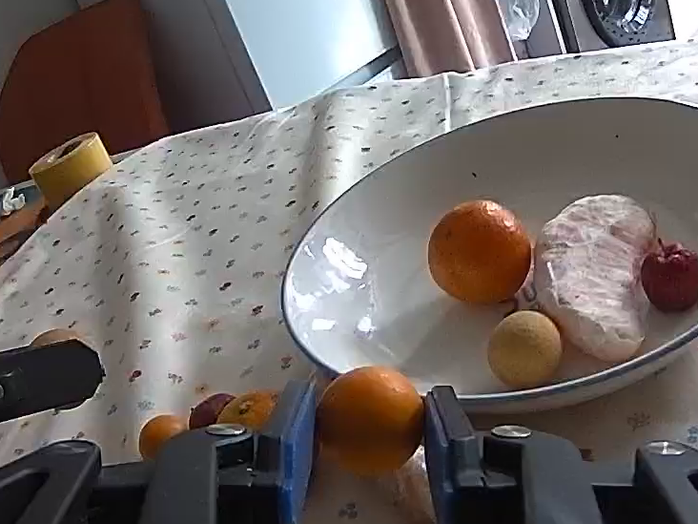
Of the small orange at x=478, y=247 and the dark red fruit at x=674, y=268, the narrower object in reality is the dark red fruit.
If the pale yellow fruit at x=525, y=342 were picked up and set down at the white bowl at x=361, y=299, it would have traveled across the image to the left.
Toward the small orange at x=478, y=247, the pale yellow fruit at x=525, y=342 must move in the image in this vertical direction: up.
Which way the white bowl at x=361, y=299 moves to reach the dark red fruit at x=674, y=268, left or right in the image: right.
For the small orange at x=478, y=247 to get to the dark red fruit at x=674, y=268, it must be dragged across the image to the right.
